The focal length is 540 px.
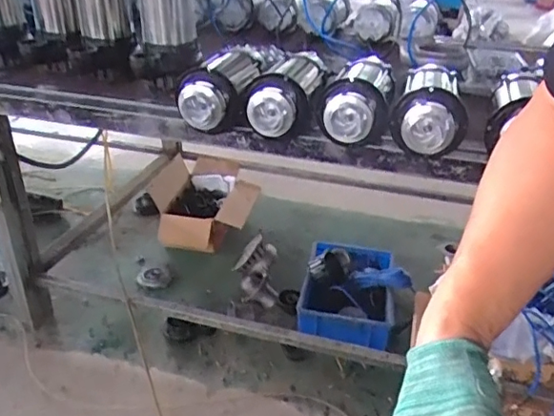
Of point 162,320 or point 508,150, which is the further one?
point 162,320

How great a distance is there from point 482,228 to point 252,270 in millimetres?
1545

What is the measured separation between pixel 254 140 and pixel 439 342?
0.86 m

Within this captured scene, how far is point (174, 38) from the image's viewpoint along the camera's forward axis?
1318 mm

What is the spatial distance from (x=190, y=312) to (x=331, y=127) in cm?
82.4

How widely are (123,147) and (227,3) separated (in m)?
1.27

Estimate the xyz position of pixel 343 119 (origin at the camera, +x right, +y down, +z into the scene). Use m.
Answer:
(0.131, -0.174, 1.069)

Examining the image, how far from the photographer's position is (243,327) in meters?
1.56

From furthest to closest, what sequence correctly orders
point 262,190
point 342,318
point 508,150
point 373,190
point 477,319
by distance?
1. point 373,190
2. point 262,190
3. point 342,318
4. point 508,150
5. point 477,319

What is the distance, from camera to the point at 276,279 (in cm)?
189.6

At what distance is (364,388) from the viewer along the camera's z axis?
1.53m

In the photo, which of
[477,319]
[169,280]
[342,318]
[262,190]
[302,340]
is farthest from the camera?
[262,190]

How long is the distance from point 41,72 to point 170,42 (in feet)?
1.38

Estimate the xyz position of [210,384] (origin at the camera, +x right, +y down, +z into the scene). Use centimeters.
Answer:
(-20.1, 52.8, 163.0)

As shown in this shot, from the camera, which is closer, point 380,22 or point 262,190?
point 380,22

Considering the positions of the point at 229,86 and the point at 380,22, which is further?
the point at 380,22

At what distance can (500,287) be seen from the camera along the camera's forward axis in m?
0.40

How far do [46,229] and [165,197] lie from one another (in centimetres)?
48.4

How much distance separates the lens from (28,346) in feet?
5.66

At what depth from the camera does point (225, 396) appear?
159.4 centimetres

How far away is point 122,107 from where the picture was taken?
124.7cm

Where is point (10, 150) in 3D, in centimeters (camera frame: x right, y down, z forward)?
(-82.3, -17.9, 167.9)

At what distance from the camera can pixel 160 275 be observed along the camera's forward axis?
2078mm
